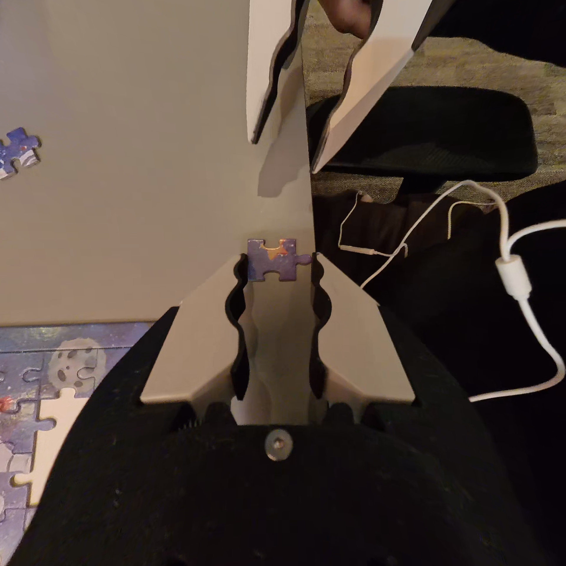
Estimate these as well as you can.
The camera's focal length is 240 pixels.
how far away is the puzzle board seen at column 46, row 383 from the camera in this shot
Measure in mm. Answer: 140 millimetres
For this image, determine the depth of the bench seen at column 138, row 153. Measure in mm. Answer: 166 millimetres
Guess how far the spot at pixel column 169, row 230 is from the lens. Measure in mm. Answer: 157 millimetres
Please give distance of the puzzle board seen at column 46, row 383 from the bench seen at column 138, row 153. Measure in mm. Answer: 157 millimetres
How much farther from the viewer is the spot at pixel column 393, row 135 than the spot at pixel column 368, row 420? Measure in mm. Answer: 162 millimetres
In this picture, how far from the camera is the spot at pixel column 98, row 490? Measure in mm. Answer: 47 millimetres
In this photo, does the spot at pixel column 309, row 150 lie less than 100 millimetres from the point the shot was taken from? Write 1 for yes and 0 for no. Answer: 0
